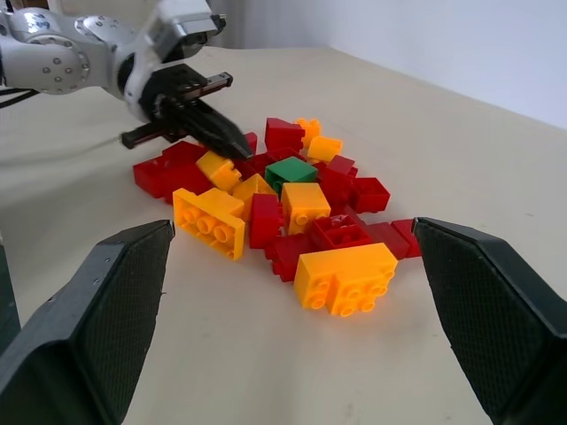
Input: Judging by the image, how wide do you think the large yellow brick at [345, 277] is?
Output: 1.6 inches
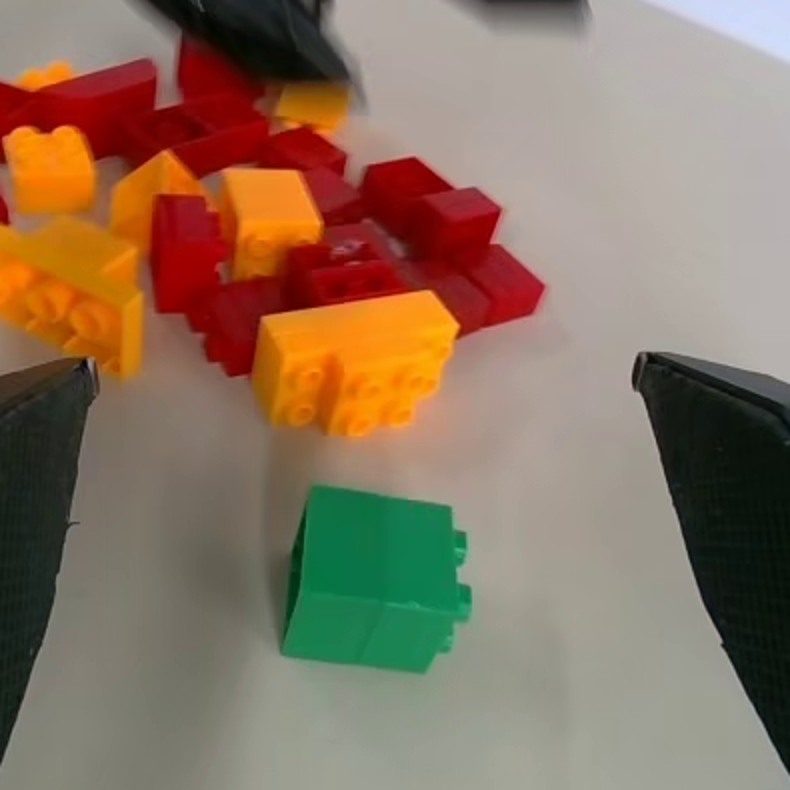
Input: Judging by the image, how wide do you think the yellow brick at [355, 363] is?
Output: 1.6 inches
